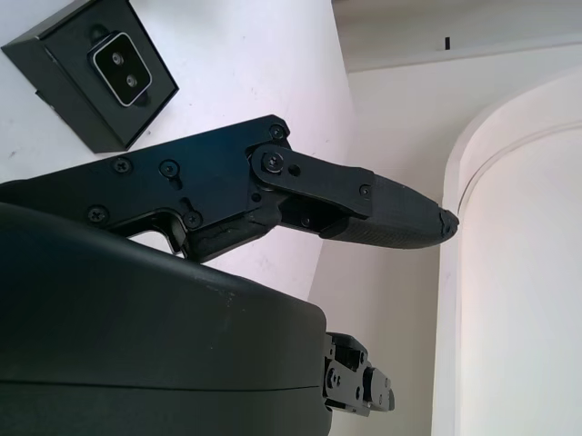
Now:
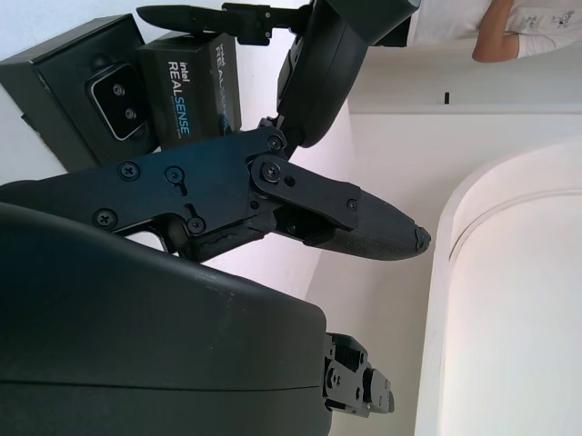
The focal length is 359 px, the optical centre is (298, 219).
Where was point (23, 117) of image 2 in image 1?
[37, 93]
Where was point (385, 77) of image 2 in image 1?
[381, 30]
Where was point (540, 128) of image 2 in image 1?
[546, 63]
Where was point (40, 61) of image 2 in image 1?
[45, 36]
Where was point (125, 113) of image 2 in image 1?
[127, 80]
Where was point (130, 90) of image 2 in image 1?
[128, 58]
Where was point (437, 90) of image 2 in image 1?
[437, 36]
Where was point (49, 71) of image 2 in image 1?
[54, 45]
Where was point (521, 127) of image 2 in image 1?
[525, 65]
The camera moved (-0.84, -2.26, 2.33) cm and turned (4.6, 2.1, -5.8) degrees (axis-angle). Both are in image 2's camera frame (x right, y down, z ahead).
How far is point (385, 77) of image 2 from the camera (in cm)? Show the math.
Same point in image 1: (381, 30)
Lens distortion: small
With the camera's turn undone = (381, 30) rotated by (-4.6, -2.1, 5.8) degrees = (381, 75)
Disparity in x = 381 − 385 = -4 px, too small to triangulate
Estimated depth ≈ 141.1 cm
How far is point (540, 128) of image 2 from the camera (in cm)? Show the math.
Same point in image 1: (546, 63)
Lens distortion: small
With the camera's turn undone = (546, 63) rotated by (-4.6, -2.1, 5.8) degrees = (533, 123)
Disparity in x = 533 − 540 = -7 px, too small to triangulate
Estimated depth ≈ 109.2 cm
